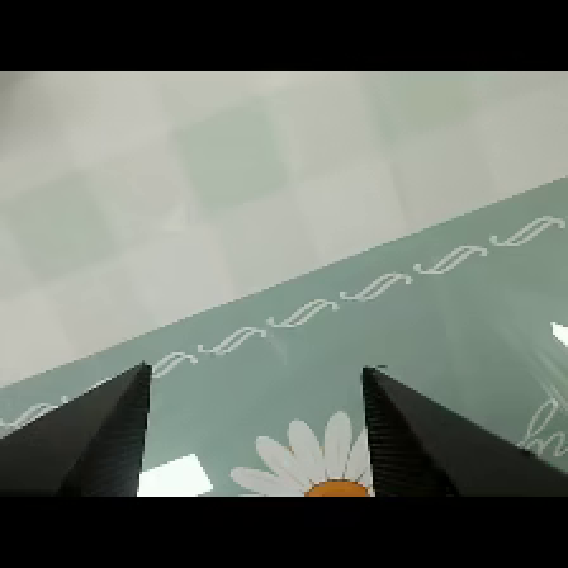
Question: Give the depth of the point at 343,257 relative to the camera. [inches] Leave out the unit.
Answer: 10.7

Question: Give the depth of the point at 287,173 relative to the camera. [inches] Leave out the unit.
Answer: 10.1

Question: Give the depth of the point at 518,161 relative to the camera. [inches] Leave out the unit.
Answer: 10.2

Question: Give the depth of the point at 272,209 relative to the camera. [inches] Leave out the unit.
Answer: 10.3

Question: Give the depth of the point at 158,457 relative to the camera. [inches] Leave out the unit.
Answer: 12.1

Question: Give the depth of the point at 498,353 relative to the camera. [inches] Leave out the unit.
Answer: 11.6

